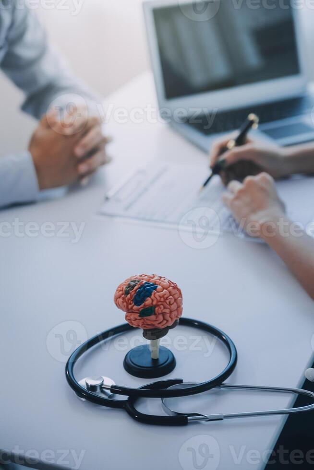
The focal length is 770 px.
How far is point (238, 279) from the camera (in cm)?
104.1
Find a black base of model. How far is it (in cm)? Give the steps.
Pixel: (148, 364)
Edge pixels: (123, 362), (175, 363)
Size in the image = √((175 − 123)² + (363 − 362)²) = 52 px
Real size ≈ 6.1 cm
Depth = focal length × real size ÷ size in the image = 770 × 6.1 ÷ 52 = 90.3 cm
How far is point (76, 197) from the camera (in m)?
1.294
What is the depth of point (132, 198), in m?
1.252
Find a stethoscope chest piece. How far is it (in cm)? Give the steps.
Pixel: (97, 385)
Edge pixels: (78, 383), (114, 384)
Size in the image = √((114 − 78)² + (384 − 383)²) = 36 px
Real size ≈ 4.1 cm
Depth = focal length × real size ÷ size in the image = 770 × 4.1 ÷ 36 = 87.7 cm
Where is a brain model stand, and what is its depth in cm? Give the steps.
Pixel: (152, 319)
Edge pixels: (149, 275), (151, 378)
Size in the image = √((151 − 149)² + (378 − 275)²) = 103 px
Real size ≈ 11.5 cm
Depth = focal length × real size ÷ size in the image = 770 × 11.5 ÷ 103 = 86.0 cm
